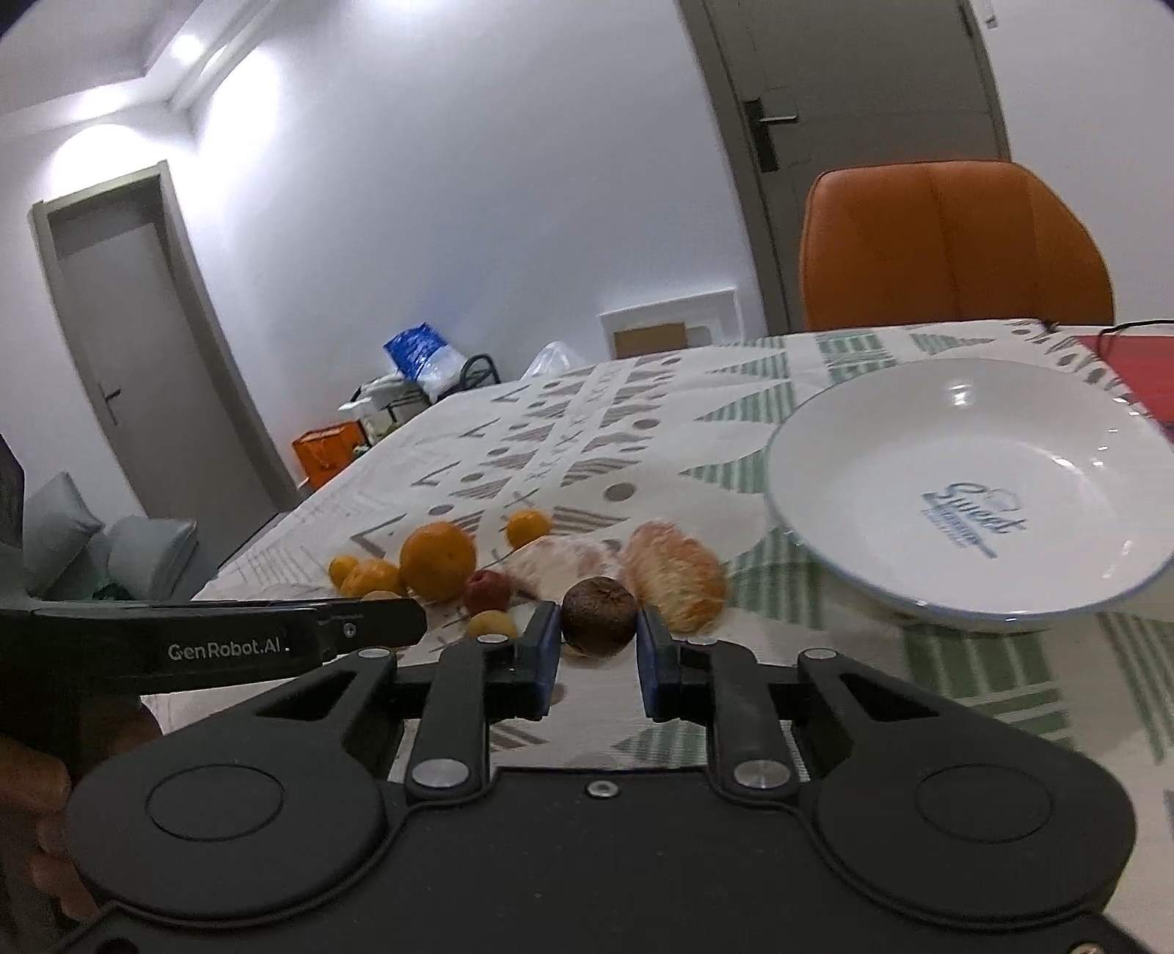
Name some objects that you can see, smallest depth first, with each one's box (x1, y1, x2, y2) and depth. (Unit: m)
white plate: [767, 359, 1174, 628]; 0.226 m
small yellow fruit: [467, 610, 518, 639]; 0.229 m
orange fruit: [340, 559, 406, 598]; 0.269 m
orange fruit: [400, 521, 477, 601]; 0.272 m
orange fruit: [505, 509, 553, 549]; 0.294 m
small yellow fruit: [328, 554, 360, 589]; 0.315 m
brown leather chair: [800, 161, 1114, 330]; 0.605 m
gray door: [704, 0, 1007, 329]; 1.173 m
gray cushion: [108, 516, 197, 601]; 1.181 m
blue plastic bag: [384, 323, 466, 400]; 1.917 m
orange box: [292, 420, 368, 490]; 2.384 m

